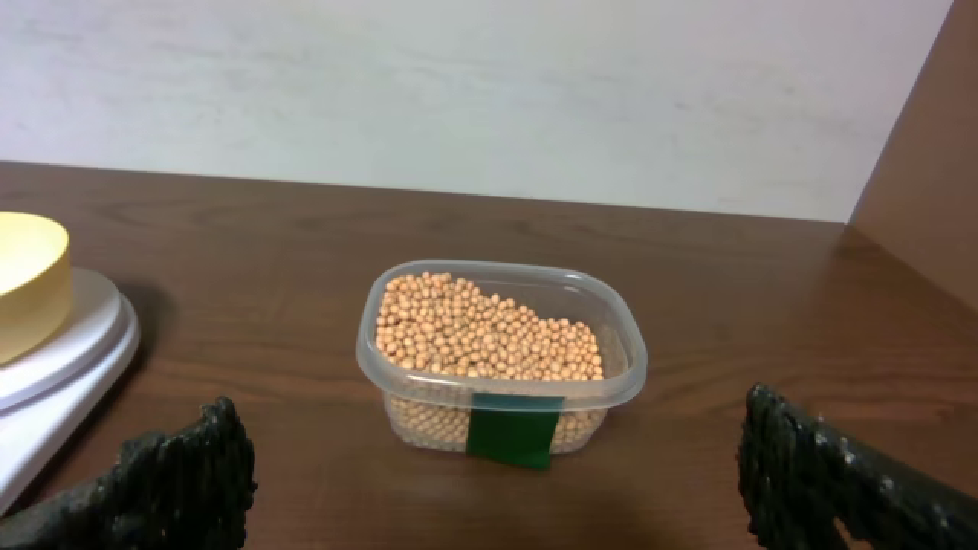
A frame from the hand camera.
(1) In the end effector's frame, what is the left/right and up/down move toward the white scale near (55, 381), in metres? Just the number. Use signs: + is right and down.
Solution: -0.235, 0.094
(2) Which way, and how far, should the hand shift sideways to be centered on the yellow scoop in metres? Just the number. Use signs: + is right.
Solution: -0.258
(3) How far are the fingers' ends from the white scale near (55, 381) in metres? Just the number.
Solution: 0.292
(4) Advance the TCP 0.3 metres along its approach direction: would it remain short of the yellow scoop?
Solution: no
